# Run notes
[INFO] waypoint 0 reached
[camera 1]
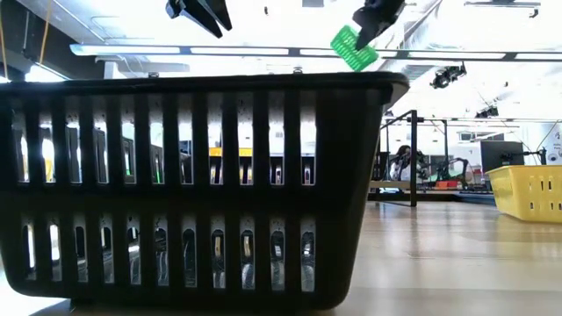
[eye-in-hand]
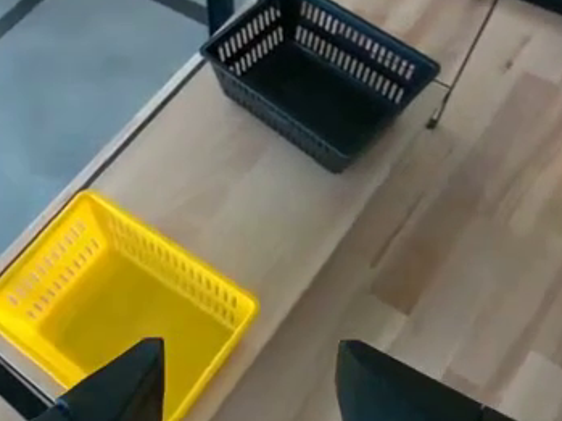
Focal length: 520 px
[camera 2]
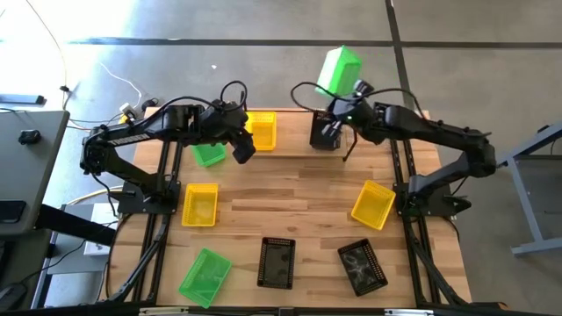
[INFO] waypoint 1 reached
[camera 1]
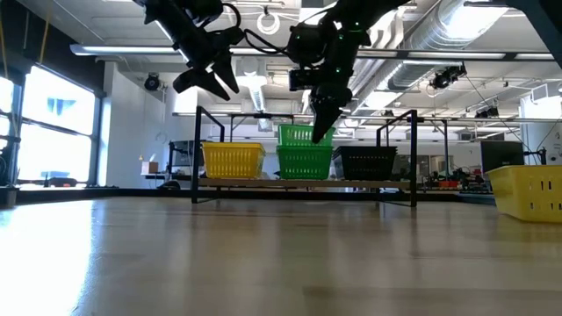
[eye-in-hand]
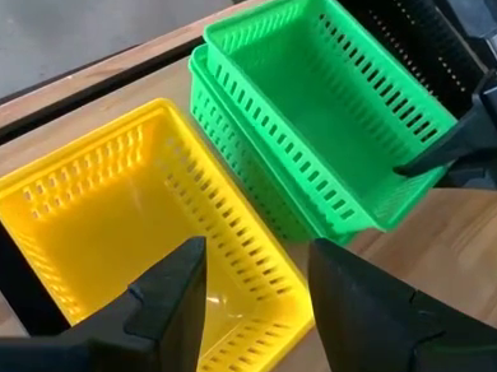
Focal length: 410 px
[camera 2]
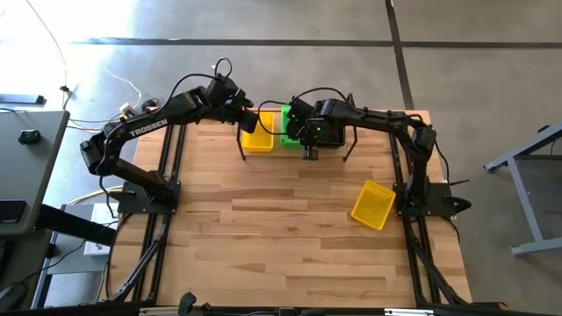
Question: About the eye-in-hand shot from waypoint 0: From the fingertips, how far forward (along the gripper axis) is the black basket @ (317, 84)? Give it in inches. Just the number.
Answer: 16.0

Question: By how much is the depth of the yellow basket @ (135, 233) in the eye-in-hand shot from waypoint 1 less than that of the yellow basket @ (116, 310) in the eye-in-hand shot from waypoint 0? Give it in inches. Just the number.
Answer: 4.8

